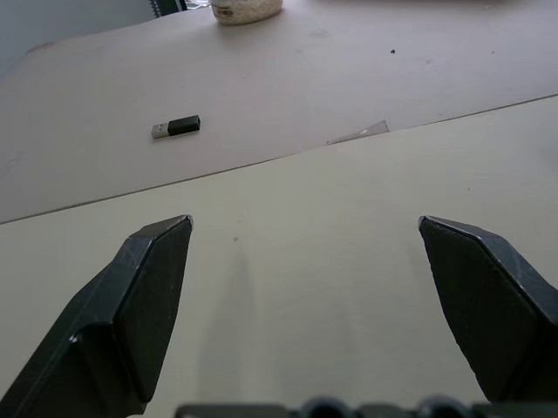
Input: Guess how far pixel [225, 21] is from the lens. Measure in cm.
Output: Pixel [225, 21] sits about 44.7 cm away.
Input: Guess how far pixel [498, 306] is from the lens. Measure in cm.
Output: Pixel [498, 306] sits about 6.8 cm away.
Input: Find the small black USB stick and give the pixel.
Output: [175, 128]
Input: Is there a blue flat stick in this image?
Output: no
